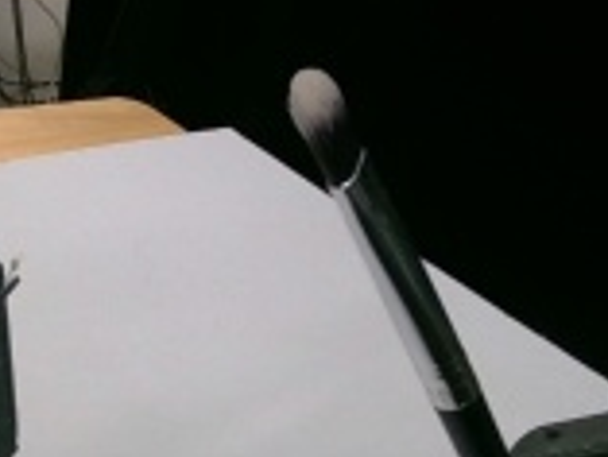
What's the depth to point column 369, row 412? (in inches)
Roughly 15.6in.

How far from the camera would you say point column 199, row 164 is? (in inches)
Roughly 22.4in from the viewpoint.

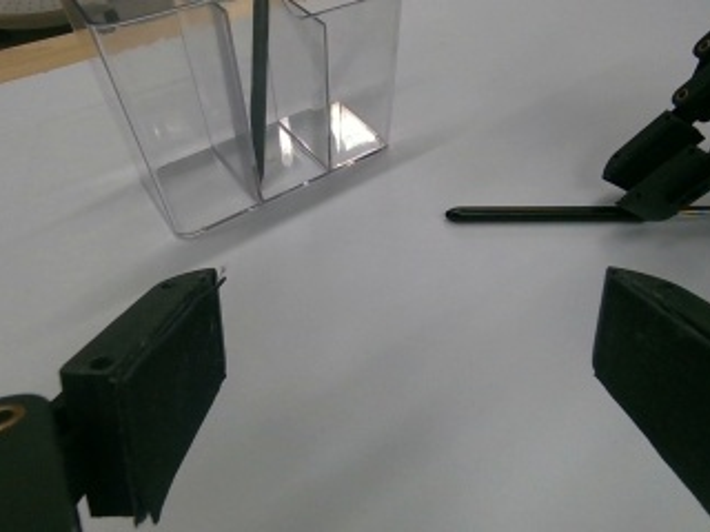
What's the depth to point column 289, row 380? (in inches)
Roughly 7.3in.

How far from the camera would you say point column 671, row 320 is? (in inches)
Roughly 3.0in from the viewpoint.

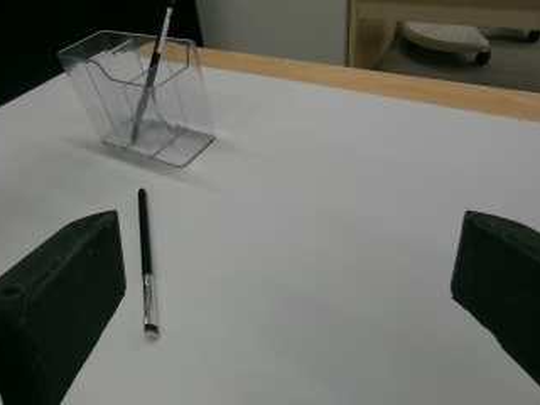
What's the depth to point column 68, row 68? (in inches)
Roughly 13.4in.

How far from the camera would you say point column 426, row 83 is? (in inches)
Roughly 18.2in from the viewpoint.

